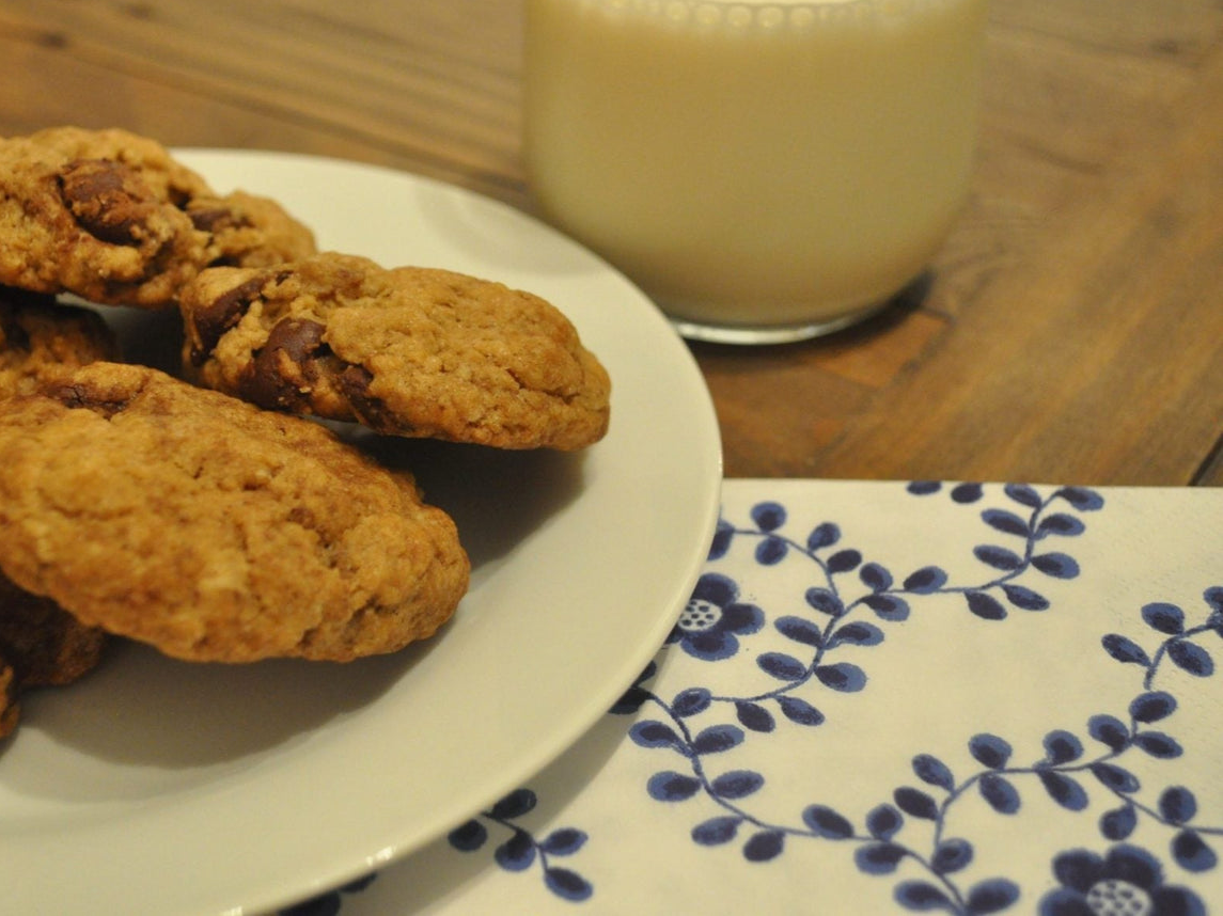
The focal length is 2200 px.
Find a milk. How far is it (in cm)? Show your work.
Position in the image: (755, 89)
Endpoints: (528, 25), (970, 149)
Span in the image = √((970 - 528)² + (149 - 25)²) = 459 px
True span ≈ 7.8 cm
Depth = focal length × true span / span in the image = 2200 × 7.8 / 459 = 37.4 cm
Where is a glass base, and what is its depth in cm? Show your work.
Position in the image: (770, 330)
Endpoints: (678, 335), (889, 304)
Span in the image = √((889 - 678)² + (335 - 304)²) = 213 px
True span ≈ 3.8 cm
Depth = focal length × true span / span in the image = 2200 × 3.8 / 213 = 39.2 cm
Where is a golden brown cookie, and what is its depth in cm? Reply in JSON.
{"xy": [203, 522], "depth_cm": 29.1}
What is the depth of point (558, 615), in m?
0.311
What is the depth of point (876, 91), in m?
0.366
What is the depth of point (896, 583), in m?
0.334
